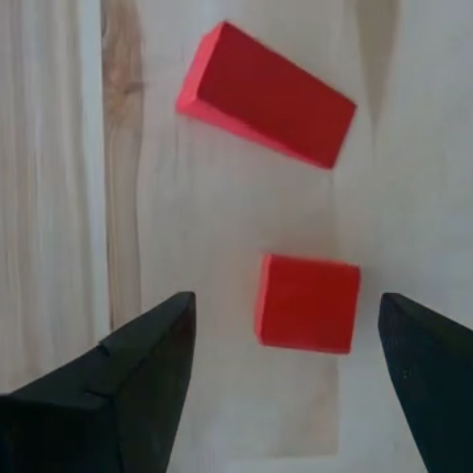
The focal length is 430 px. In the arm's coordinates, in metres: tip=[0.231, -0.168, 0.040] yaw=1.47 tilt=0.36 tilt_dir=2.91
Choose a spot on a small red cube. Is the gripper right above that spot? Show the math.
Small red cube: at (308, 305)
Spot straight below the gripper: (283, 300)
Offset right in the picture ≈ 0.008 m
Offset up in the picture ≈ -0.002 m
Picture right, in the arm's axes = (cos(yaw), sin(yaw)) = (cos(1.47), sin(1.47)) = (0.101, 0.995)
Picture up, in the arm's axes = (-sin(yaw), cos(yaw)) = (-0.995, 0.101)
Move = offset right × picture right + offset up × picture up = 0.008 × (0.101, 0.995) + (-0.002) × (-0.995, 0.101) = (0.003, 0.008) m
Target = tip + move = (0.231, -0.168) + (0.003, 0.008) = (0.234, -0.160) m
Length of the move = √(0.003² + 0.008²) = 0.009 m
Lined up (within 0.02 m)? 0.009 < 0.02, so yes
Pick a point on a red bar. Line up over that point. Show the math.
Red bar: at (267, 96)
Spot straight below the gripper: (283, 300)
Offset right in the picture ≈ -0.003 m
Offset up in the picture ≈ 0.071 m
Picture right, in the arm's axes = (cos(yaw), sin(yaw)) = (cos(1.47), sin(1.47)) = (0.101, 0.995)
Picture up, in the arm's axes = (-sin(yaw), cos(yaw)) = (-0.995, 0.101)
Move = offset right × picture right + offset up × picture up = -0.003 × (0.101, 0.995) + 0.071 × (-0.995, 0.101) = (-0.071, 0.004) m
Target = tip + move = (0.231, -0.168) + (-0.071, 0.004) = (0.160, -0.164) m
Length of the move = √((-0.071)² + 0.004²) = 0.071 m
Already lined up (within 0.02 m)? 0.071 ≥ 0.02, so no
